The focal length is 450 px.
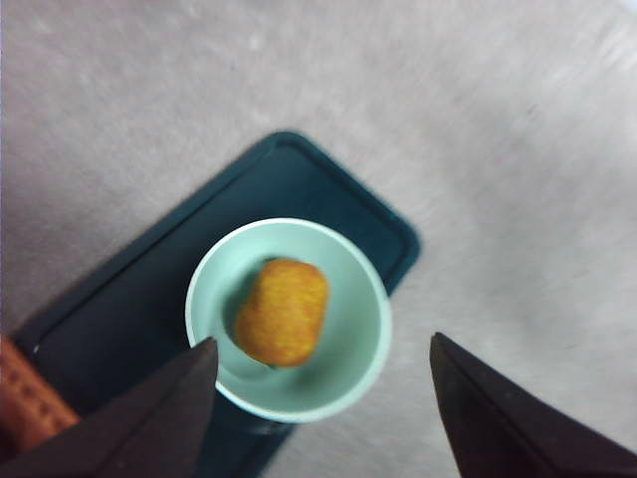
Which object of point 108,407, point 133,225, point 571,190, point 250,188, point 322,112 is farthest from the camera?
point 571,190

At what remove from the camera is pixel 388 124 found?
0.436m

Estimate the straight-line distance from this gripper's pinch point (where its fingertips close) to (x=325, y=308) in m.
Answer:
0.172

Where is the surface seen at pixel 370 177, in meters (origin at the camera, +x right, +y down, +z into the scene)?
(0.040, -0.055, 0.403)

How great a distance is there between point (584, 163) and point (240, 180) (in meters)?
0.372

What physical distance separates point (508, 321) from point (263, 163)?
24.2 centimetres

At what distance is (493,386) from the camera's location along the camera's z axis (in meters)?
0.091

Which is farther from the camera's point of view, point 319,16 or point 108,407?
point 319,16

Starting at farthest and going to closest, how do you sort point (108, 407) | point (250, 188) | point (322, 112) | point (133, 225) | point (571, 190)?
1. point (571, 190)
2. point (322, 112)
3. point (250, 188)
4. point (133, 225)
5. point (108, 407)

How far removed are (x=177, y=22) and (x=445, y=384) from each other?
0.428 m

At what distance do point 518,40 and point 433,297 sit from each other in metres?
0.378

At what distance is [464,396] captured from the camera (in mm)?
98

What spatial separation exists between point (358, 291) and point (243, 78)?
235 millimetres

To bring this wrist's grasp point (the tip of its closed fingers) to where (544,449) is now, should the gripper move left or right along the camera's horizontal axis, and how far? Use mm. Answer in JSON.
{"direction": "right", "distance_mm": 33}

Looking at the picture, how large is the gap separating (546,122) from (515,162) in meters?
0.084

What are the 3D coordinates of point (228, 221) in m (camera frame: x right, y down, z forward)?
(-0.075, -0.014, 0.344)

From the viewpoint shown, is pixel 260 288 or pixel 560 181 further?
pixel 560 181

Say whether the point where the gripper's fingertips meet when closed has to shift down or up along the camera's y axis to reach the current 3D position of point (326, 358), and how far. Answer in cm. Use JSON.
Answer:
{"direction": "down", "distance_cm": 5.0}

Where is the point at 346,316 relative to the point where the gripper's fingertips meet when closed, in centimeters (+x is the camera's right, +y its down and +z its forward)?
(1.3, 2.2, 18.4)

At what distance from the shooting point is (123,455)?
77mm

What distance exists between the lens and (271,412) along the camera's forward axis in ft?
0.789

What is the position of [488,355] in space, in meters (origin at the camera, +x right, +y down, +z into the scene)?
(0.128, 0.091, 0.359)

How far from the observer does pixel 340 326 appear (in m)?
0.309

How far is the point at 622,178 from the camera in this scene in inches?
19.55

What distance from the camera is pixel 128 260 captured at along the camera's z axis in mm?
309

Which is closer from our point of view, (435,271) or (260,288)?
(260,288)

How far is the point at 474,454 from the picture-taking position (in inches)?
3.78
